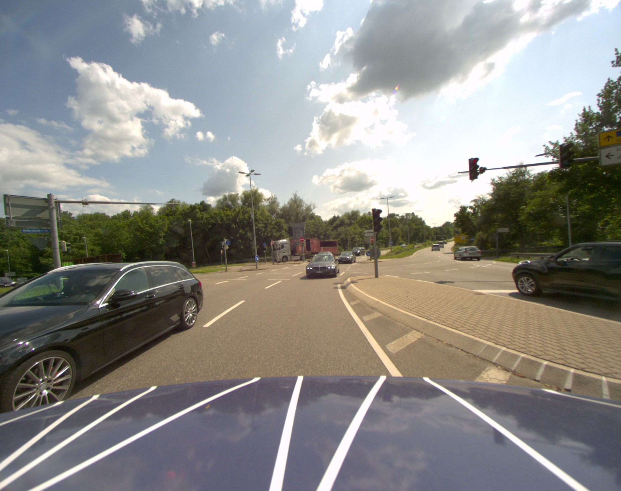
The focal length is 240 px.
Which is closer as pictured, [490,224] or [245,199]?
[490,224]

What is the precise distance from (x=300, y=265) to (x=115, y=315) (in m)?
25.8

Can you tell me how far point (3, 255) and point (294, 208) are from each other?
96.2 m

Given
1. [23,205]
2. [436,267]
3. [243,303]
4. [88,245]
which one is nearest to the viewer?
[243,303]

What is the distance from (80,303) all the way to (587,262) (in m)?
11.5

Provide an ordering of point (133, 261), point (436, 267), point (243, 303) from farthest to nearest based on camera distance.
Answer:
1. point (133, 261)
2. point (436, 267)
3. point (243, 303)

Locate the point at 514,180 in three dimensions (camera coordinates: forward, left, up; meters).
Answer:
(31.31, -24.92, 7.84)

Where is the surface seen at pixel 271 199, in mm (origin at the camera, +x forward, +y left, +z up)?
(66605, 10922, 12496)

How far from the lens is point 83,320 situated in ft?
8.50

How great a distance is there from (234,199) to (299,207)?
1928cm

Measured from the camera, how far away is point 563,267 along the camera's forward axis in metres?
6.76

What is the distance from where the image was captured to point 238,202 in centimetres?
6467

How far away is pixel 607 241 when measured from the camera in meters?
18.6

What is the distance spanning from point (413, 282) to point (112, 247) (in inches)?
2228

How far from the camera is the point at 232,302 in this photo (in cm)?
844

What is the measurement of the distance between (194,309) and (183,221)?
45126mm

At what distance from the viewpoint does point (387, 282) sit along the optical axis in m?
11.6

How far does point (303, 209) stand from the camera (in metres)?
69.2

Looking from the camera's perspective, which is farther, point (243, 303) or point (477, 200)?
point (477, 200)

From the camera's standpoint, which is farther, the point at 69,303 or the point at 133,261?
the point at 133,261

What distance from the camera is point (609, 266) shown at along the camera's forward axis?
587 centimetres

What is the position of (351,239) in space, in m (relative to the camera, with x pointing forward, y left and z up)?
(77.99, -12.70, 1.96)

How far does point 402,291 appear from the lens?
29.7 ft
